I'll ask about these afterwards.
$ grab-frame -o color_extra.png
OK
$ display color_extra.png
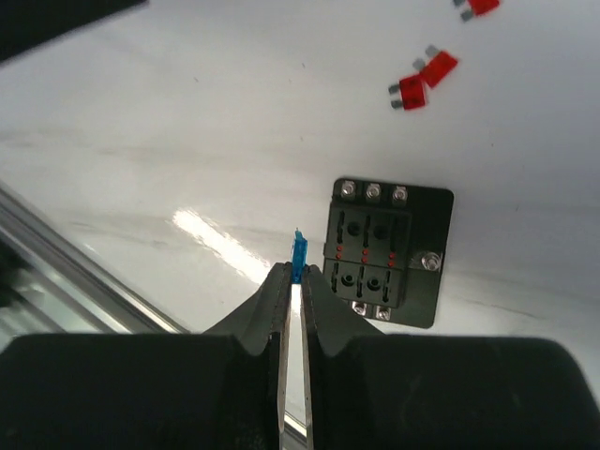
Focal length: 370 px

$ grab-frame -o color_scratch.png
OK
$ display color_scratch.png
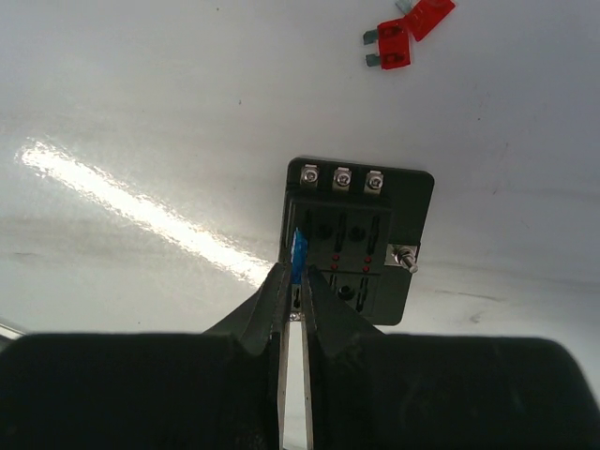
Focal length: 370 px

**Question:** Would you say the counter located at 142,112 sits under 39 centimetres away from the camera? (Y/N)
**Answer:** Y

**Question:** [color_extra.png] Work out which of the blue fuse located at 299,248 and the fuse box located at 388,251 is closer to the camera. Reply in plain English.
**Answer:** the blue fuse

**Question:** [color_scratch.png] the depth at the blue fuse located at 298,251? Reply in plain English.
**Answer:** It's roughly 14.8 centimetres from the lens.

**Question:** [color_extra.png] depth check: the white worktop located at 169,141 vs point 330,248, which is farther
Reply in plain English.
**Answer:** The white worktop located at 169,141, I'd say.

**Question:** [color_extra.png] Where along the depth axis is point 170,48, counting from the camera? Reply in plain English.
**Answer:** It's about 24.6 centimetres away.

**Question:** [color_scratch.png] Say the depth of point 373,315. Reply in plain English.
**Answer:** 18.2 centimetres, roughly.

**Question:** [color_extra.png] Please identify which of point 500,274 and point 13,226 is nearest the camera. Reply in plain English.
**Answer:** point 500,274

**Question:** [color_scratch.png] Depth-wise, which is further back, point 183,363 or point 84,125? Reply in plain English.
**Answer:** Point 84,125 is the farther one.

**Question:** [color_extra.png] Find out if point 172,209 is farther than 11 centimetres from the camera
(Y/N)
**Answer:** Y

